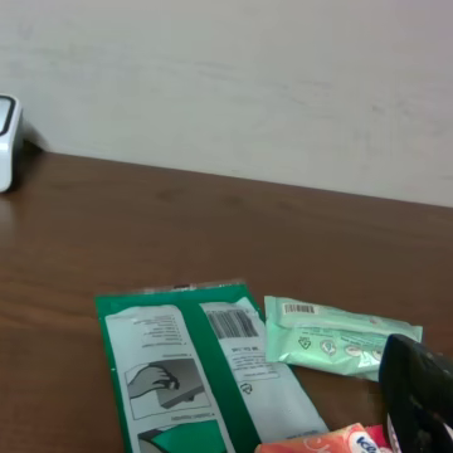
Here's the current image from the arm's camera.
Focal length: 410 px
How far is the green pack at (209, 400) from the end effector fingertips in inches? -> 7.4 inches
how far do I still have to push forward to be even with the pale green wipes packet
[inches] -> 7.0 inches
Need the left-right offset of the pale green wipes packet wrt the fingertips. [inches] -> 4.8 inches right
